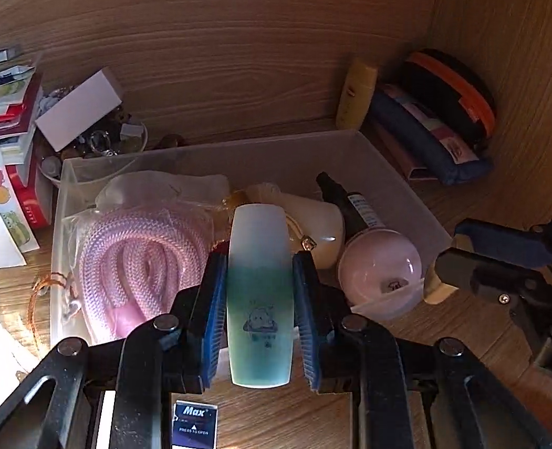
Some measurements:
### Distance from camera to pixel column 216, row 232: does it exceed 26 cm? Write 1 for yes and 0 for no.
0

